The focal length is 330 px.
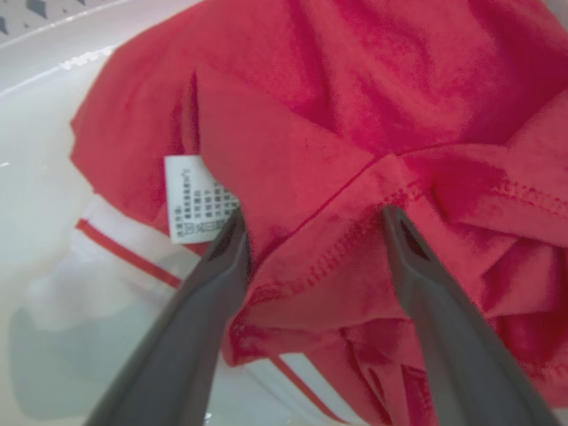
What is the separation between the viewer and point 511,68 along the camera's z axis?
0.101 metres

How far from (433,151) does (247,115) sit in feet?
0.190

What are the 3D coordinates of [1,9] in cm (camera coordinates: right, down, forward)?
(-8.7, -6.3, 10.5)

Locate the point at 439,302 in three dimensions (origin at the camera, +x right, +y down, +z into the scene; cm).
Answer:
(3.2, 1.9, 6.5)

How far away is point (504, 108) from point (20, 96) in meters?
0.171

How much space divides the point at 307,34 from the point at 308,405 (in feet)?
0.473

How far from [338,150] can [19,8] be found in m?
0.110

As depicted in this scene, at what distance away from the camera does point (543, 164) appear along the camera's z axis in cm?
8.3

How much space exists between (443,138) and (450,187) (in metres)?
0.022

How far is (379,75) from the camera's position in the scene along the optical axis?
0.332ft

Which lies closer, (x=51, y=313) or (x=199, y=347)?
(x=199, y=347)

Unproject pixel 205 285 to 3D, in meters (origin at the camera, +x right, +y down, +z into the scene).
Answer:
(-0.017, 0.016, 0.075)

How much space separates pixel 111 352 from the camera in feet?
0.466

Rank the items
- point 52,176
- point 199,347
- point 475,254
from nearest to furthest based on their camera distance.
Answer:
1. point 199,347
2. point 475,254
3. point 52,176

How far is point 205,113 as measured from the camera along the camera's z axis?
0.305 feet

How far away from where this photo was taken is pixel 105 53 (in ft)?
0.416

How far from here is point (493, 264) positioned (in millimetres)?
88

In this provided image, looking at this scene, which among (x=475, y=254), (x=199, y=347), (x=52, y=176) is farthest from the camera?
(x=52, y=176)

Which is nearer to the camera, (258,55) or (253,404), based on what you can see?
(258,55)

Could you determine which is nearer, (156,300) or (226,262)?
(226,262)

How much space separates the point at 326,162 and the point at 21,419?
0.152 metres

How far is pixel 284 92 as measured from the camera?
10.4 cm

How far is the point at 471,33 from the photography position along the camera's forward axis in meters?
0.103
